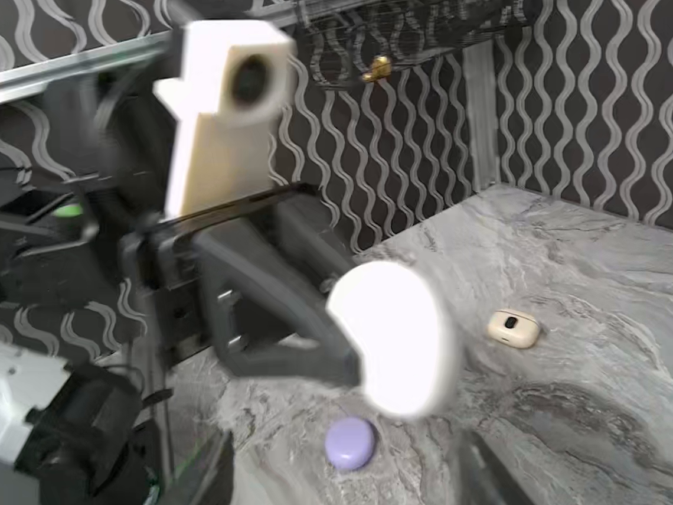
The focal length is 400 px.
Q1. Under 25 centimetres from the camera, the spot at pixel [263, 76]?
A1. yes

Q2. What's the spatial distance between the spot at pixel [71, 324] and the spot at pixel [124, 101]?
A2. 529 millimetres

